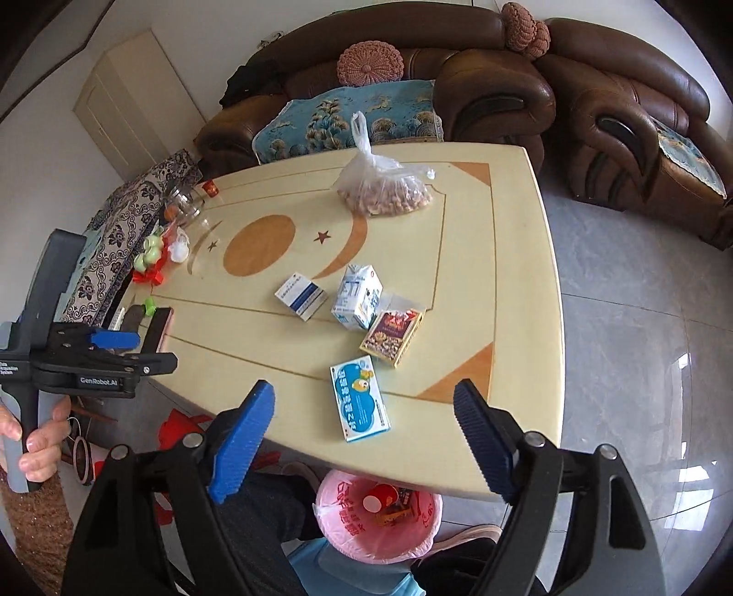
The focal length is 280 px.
Estimate the camera's range to the spot at (209, 150). 52.9 in
Point to a pink-lined trash bin, then give the depth in inches. If it isn't there, say None. (426, 537), 15.7 in
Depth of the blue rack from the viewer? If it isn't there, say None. None
Is there a blue cartoon medicine box in view? yes
